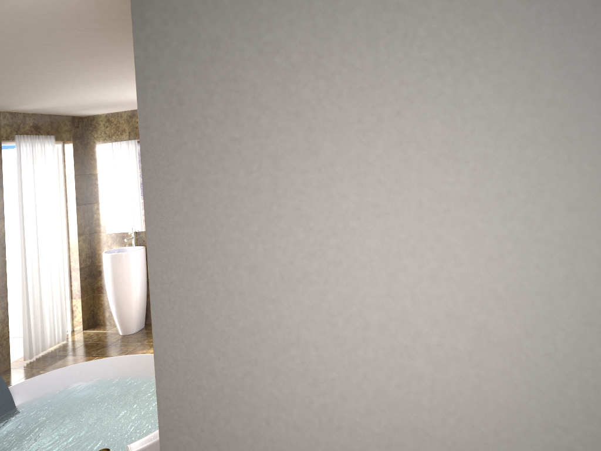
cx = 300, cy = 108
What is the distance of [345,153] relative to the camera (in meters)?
1.44

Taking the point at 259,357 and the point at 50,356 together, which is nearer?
the point at 259,357

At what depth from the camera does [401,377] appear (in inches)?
53.6

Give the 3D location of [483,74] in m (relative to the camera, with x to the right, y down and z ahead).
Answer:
(0.49, -0.09, 1.35)

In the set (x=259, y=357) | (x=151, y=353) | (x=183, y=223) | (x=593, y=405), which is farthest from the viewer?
(x=151, y=353)

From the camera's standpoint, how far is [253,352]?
1.48 metres

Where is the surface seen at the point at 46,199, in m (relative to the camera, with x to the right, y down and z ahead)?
(-2.75, 0.98, 5.50)

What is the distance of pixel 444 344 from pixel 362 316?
22 centimetres

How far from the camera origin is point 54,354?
516 cm

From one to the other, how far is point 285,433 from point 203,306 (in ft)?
1.38

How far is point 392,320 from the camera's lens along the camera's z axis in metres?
1.38

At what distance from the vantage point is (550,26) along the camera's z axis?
131 centimetres

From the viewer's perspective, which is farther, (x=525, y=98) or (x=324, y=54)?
(x=324, y=54)

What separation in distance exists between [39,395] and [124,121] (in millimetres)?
2967

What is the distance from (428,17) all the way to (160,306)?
118 centimetres

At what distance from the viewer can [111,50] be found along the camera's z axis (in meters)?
3.04

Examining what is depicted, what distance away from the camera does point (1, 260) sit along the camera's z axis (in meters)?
4.93

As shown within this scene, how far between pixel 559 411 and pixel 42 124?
5633 millimetres

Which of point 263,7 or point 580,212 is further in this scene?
point 263,7

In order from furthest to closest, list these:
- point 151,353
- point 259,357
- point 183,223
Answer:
point 151,353
point 183,223
point 259,357

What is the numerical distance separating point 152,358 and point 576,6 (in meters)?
4.30

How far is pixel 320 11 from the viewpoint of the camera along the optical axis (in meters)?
1.49

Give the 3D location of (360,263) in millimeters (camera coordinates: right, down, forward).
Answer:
(166, 431, 1410)
